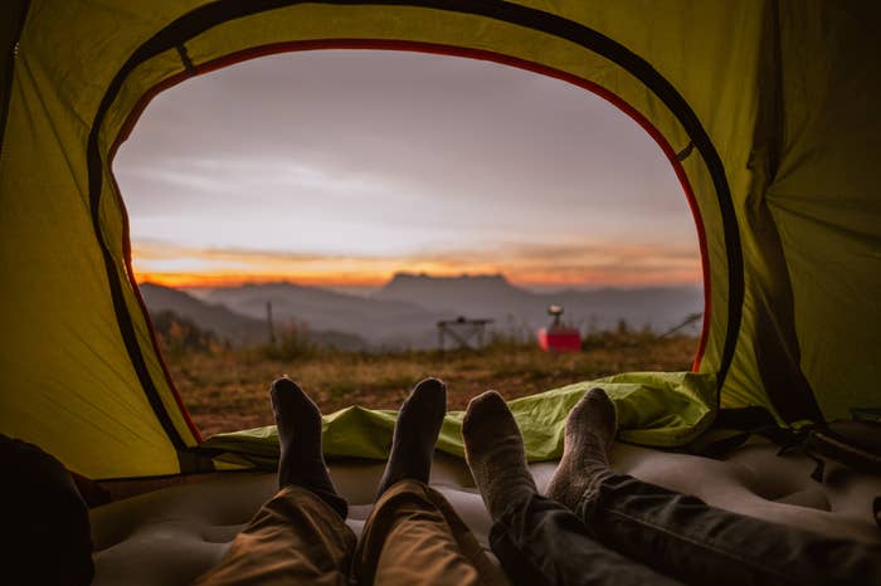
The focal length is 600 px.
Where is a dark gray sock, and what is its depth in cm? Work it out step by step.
Pixel: (301, 443)
Edge pixels: (280, 379), (341, 516)
Size in the image = sqrt((341 - 280)^2 + (516 - 379)^2) = 150 px
Real size: about 25.0 cm
Distance = focal length * real size / size in the image = 600 * 25.0 / 150 = 100.0 cm
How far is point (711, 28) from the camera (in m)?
1.034
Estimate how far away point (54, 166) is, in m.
0.999
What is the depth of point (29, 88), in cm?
96.2
